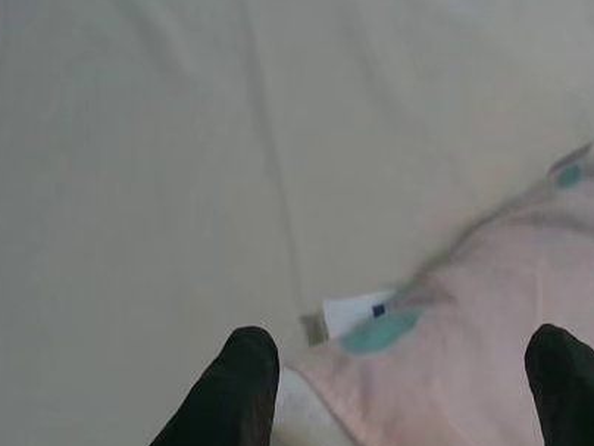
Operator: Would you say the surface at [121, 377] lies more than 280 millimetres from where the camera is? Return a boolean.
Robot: true
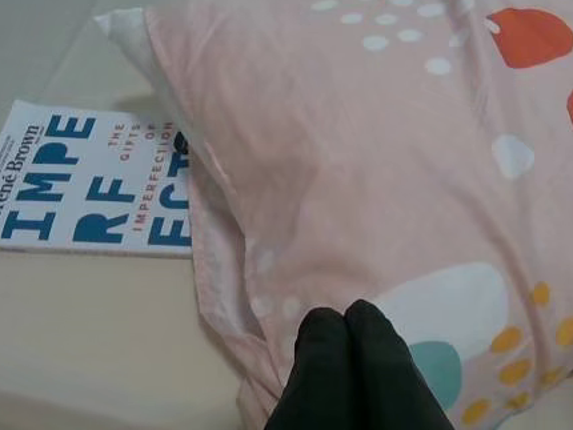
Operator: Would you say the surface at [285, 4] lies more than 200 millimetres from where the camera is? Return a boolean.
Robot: true
